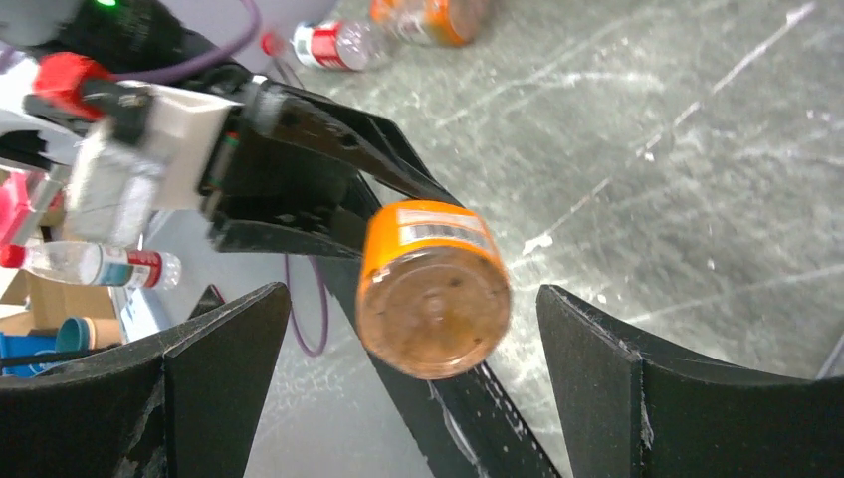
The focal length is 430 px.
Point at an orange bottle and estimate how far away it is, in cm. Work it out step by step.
Pixel: (432, 319)
Edge pixels: (360, 284), (509, 297)
Apparent size = √((509 − 360)² + (297 − 284)²) = 150 px
Real size ≈ 6.0 cm
Distance = focal length × real size ÷ apparent size = 430 × 6.0 ÷ 150 = 17.2 cm
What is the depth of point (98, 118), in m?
0.157
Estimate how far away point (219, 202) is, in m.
0.216
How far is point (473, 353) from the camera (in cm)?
18.4
